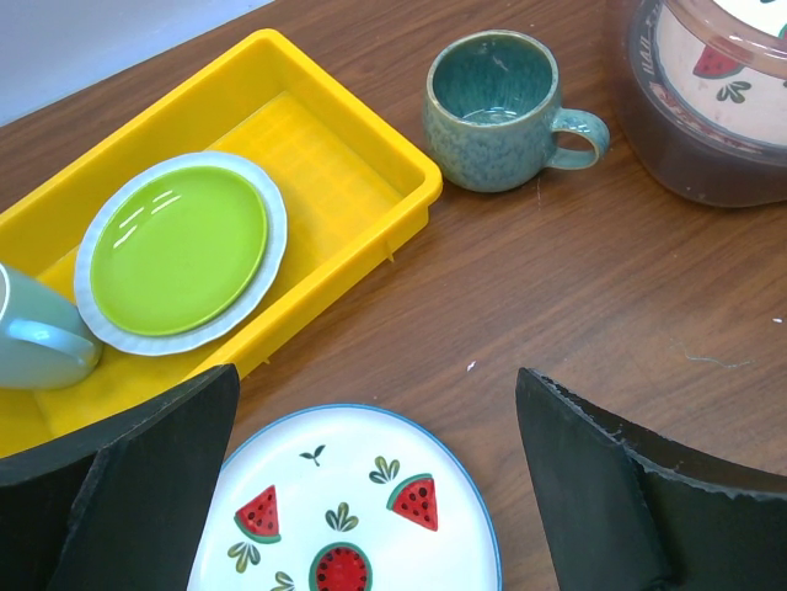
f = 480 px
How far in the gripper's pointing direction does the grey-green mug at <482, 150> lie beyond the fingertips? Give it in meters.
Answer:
Around 0.221m to go.
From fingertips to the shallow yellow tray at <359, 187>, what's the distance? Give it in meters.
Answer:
roughly 0.298m
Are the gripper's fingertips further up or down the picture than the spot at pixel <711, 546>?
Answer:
The gripper's fingertips are further up in the picture.
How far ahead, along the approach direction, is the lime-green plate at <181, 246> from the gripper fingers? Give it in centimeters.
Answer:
I'd say 20.8cm.
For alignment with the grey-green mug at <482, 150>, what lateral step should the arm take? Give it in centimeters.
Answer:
6.7cm right, more or less.
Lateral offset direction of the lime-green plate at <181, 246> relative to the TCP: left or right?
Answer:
Confirmed: left.
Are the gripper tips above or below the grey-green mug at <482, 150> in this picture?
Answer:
In the picture, the gripper tips are below the grey-green mug at <482, 150>.
